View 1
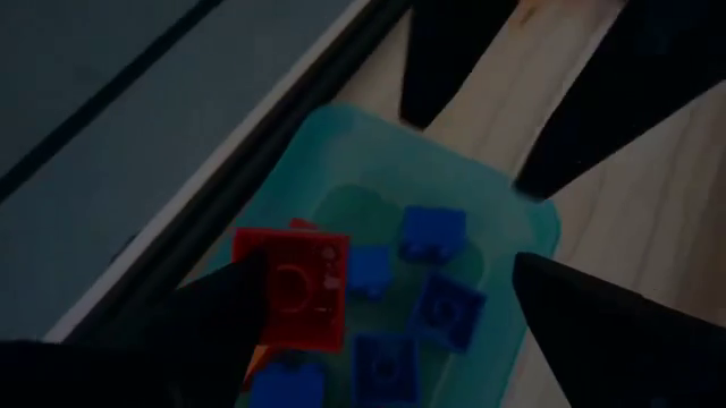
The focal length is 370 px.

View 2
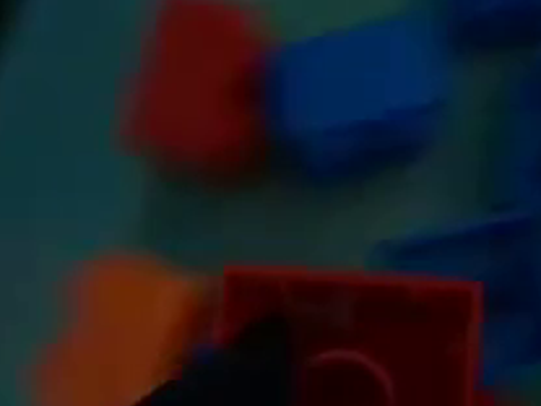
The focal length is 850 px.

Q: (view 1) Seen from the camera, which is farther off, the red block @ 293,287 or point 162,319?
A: The red block @ 293,287
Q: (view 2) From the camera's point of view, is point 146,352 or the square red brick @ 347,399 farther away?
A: Point 146,352
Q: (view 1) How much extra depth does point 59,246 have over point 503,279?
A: 88.1 centimeters
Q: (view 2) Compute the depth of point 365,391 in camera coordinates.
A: 10.2 centimeters
